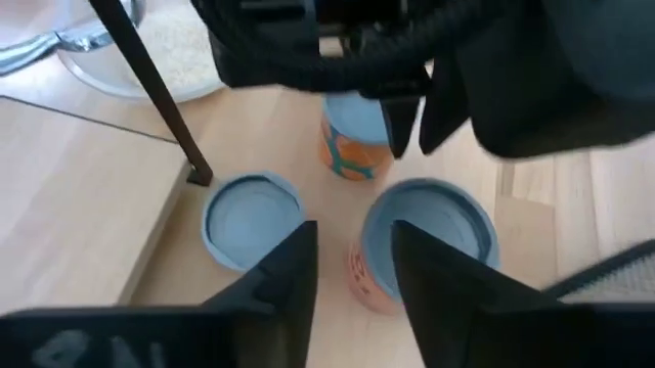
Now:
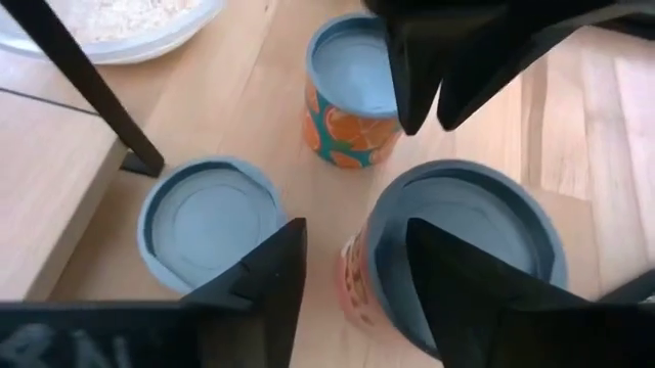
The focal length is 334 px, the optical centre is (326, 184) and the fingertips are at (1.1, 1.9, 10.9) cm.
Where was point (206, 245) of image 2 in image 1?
[250, 236]
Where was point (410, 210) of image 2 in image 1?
[394, 214]
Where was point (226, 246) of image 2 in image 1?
[265, 236]
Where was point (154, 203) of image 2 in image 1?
[210, 208]
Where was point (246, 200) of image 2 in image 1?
[277, 204]
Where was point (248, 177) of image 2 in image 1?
[278, 187]
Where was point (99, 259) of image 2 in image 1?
[171, 247]
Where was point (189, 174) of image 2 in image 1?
[235, 185]
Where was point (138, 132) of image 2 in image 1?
[199, 153]
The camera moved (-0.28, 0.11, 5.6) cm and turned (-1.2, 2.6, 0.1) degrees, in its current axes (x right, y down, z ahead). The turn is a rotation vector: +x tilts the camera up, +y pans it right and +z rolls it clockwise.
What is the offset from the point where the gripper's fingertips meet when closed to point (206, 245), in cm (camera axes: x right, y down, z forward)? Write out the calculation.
In image 1: (250, 236)
Lens distortion: small
Corrected for the turn = (250, 236) rotated by (1.2, -2.6, -0.1) degrees = (234, 230)
Shift in x = 234 - 206 = 28 px
Pixels from centre = 234 - 326 = -92 px
Depth = (focal length * move right - pixels from centre * move ahead) / shift = (334 * (-0.28) - (-92) * 5.6) / 28 = (-93.52 - (-515.2)) / 28 = 421.68 / 28 = 15.1 cm
Right of the camera = (x - centre x) * depth / focal length = (206 - 326) * 15.1 / 334 = -5.4 cm
Down from the camera = (y - centre y) * depth / focal length = (245 - 184) * 15.1 / 334 = 2.8 cm
Offset = (right, down, depth) - fingertips = (-5.4, 2.8, 15.1) - (1.1, 1.9, 10.9) = (-6.5, 0.9, 4.2) cm
Between the fingers? no
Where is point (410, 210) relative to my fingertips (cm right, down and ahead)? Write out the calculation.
In image 1: (394, 214)
Lens distortion: small
Corrected for the turn = (394, 214) rotated by (1.2, -2.6, -0.1) degrees = (378, 207)
Shift in x = 378 - 410 = -32 px
Pixels from centre = 378 - 326 = 52 px
Depth = (focal length * move right - pixels from centre * move ahead) / shift = (334 * (-0.28) - 52 * 5.6) / (-32) = (-93.52 - 291.2) / (-32) = -384.72 / (-32) = 12.0 cm
Right of the camera = (x - centre x) * depth / focal length = (410 - 326) * 12.0 / 334 = 3.0 cm
Down from the camera = (y - centre y) * depth / focal length = (210 - 184) * 12.0 / 334 = 0.9 cm
Offset = (right, down, depth) - fingertips = (3.0, 0.9, 12.0) - (1.1, 1.9, 10.9) = (1.9, -1.0, 1.1) cm
Between the fingers? maybe
